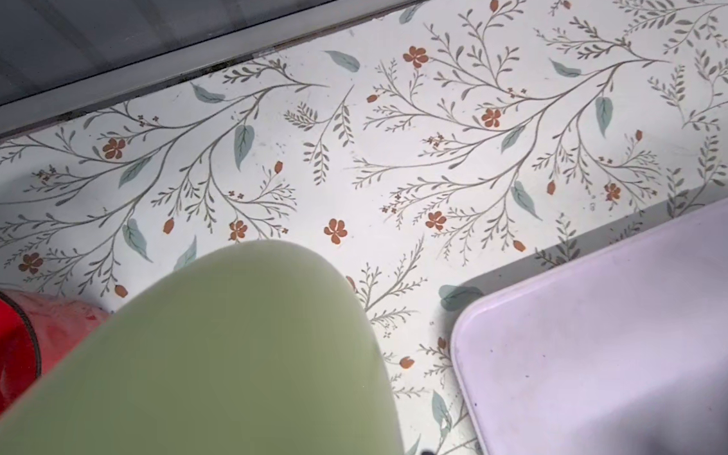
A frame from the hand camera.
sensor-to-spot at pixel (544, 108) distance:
33.4 centimetres
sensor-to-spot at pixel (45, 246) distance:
32.3 centimetres
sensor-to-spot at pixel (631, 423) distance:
28.5 centimetres
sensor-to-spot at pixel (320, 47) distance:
34.8 centimetres
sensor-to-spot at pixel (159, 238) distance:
32.2 centimetres
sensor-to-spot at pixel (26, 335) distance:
30.1 centimetres
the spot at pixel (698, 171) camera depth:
32.1 centimetres
